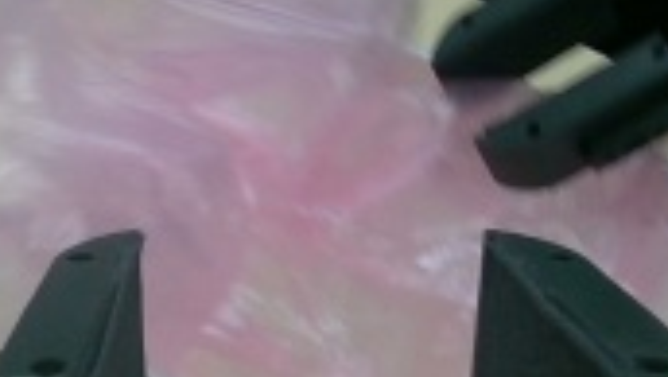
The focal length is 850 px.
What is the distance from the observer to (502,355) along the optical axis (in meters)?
0.096

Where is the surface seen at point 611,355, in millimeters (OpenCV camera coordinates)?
(24, 15, 76)

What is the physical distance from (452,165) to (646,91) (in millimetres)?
55

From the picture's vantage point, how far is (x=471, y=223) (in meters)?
0.220

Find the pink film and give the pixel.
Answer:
(5,122)

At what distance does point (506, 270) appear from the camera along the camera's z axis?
96mm

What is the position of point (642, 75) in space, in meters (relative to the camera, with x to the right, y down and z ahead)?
(0.060, -0.022, 0.173)

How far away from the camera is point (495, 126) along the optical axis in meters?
0.184

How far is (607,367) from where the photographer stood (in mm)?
75

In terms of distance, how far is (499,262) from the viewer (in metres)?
0.098

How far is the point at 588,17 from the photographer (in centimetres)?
19.9

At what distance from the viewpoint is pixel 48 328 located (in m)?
0.078
